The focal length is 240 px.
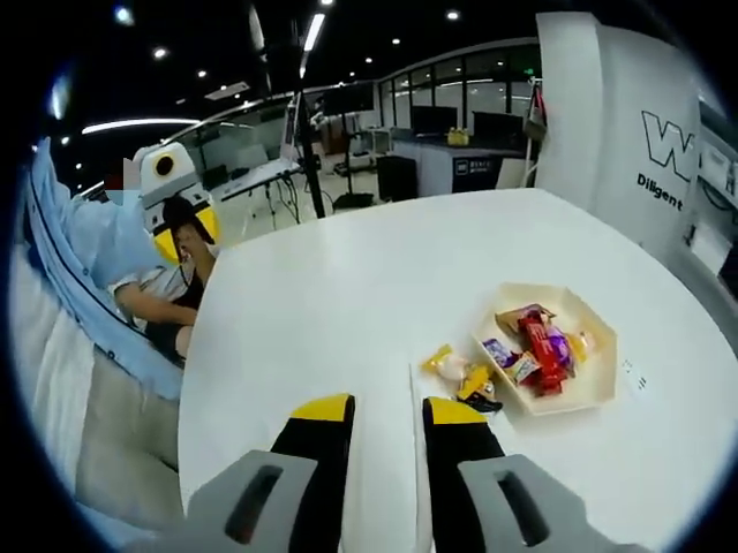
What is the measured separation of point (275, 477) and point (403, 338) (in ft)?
0.86

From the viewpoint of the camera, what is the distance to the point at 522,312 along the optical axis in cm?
27.9

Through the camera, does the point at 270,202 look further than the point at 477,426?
Yes

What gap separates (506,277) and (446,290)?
0.12 meters

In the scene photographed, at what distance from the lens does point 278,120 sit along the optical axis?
148.87 inches

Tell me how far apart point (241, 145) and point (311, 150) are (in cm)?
470.1

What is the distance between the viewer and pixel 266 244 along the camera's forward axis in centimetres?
54.0

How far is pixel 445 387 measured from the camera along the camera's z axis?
0.797 ft

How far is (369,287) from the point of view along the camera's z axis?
385 millimetres

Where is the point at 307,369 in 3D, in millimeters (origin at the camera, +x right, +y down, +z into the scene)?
(-93, 98, 273)

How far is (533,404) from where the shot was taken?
0.20 meters

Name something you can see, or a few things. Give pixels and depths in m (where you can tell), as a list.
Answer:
- white tabletop (347, 300): 0.366 m
- loose wrapped snacks (461, 376): 0.234 m
- hexagonal container (600, 347)

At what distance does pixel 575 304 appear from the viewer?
11.01 inches

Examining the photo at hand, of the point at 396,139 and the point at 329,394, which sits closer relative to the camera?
the point at 329,394

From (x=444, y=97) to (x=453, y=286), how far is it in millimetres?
4934

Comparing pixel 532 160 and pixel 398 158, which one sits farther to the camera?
pixel 398 158

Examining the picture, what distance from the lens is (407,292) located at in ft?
1.22

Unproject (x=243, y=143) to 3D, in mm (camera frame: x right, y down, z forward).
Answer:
(-2901, -3009, 3757)
